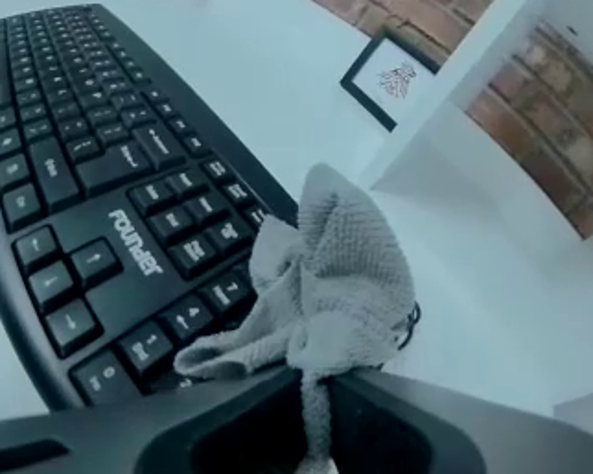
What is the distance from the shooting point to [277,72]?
0.328 metres

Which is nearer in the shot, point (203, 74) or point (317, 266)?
point (317, 266)

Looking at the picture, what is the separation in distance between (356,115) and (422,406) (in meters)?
0.355

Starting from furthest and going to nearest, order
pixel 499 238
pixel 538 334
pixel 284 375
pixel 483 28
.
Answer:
pixel 499 238
pixel 538 334
pixel 483 28
pixel 284 375

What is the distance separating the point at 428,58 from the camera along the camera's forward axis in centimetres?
31.2

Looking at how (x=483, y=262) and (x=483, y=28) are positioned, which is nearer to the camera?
(x=483, y=28)

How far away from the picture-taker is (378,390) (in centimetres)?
8.0

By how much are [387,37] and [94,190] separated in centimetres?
41.2

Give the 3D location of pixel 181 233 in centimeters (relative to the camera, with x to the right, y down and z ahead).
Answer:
(-5.5, -0.2, 12.9)

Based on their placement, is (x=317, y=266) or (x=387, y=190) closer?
(x=317, y=266)

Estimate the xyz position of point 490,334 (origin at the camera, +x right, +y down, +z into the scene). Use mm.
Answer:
(163, 85, 197)

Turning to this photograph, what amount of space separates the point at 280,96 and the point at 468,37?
202 millimetres

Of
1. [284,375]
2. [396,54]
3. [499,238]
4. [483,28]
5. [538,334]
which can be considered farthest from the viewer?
[396,54]

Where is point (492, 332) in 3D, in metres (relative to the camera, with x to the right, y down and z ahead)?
(0.167, 0.084, 0.199)

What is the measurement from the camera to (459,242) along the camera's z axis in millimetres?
253

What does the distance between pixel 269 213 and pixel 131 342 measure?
9.3 centimetres

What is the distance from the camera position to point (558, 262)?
305mm

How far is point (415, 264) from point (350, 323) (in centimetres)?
12.5

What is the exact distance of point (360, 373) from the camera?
0.095 m

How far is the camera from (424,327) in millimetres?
173

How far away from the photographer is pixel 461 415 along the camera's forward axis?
61mm

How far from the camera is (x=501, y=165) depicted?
0.330m
